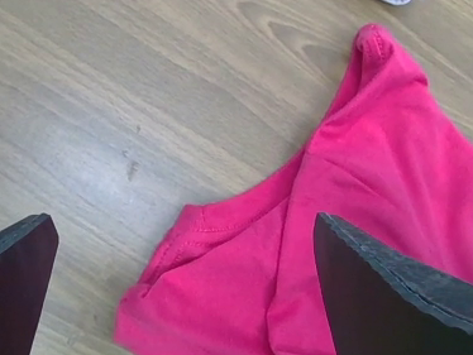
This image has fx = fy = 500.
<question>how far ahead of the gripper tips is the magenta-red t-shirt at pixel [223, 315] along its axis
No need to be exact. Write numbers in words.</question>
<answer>three centimetres</answer>
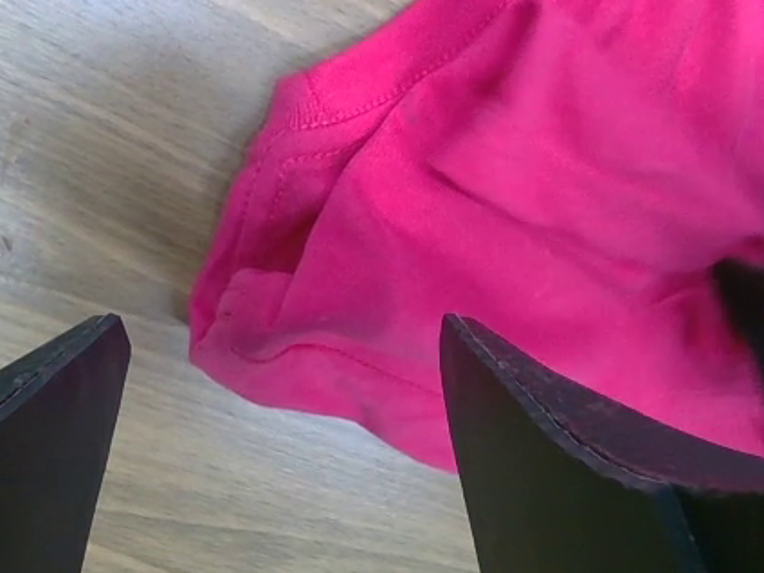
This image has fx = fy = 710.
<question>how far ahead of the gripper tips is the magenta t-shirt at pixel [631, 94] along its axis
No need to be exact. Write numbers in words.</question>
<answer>nine centimetres</answer>
